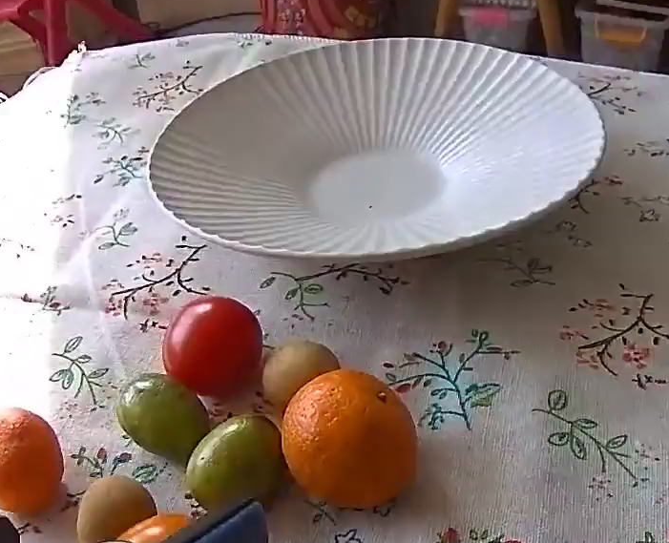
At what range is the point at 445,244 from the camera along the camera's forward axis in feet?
0.809

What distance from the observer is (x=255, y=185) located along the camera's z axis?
0.342 meters

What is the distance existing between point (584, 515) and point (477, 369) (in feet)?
0.229

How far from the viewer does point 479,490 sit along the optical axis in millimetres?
211

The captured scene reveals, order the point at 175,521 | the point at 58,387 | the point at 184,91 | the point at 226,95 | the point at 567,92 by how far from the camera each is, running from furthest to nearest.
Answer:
1. the point at 184,91
2. the point at 226,95
3. the point at 567,92
4. the point at 58,387
5. the point at 175,521

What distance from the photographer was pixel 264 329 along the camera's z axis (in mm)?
286

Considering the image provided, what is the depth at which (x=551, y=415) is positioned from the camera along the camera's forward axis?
22.9 centimetres

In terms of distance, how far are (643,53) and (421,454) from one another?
3.747ft

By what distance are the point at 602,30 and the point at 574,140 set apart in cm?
98.8

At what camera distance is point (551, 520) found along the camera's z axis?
0.198 m

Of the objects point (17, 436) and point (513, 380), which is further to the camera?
point (513, 380)

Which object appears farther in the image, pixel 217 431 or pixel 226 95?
pixel 226 95

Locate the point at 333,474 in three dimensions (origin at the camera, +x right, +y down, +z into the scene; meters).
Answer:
(-0.001, 0.058, 0.201)

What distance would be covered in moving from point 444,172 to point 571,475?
18.2 centimetres

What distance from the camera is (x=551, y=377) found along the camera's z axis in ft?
0.797

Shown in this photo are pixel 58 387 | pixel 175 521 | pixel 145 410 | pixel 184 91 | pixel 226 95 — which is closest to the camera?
pixel 175 521

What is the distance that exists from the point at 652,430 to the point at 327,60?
11.04 inches

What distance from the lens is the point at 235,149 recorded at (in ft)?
1.179

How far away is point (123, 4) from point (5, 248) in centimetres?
165.9

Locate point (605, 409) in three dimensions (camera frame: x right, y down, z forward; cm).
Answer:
(9.3, 4.8, 22.9)

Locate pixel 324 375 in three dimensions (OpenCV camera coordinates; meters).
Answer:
(-0.004, 0.031, 0.217)

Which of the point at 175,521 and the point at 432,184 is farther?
the point at 432,184

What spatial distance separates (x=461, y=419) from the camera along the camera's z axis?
0.770 ft
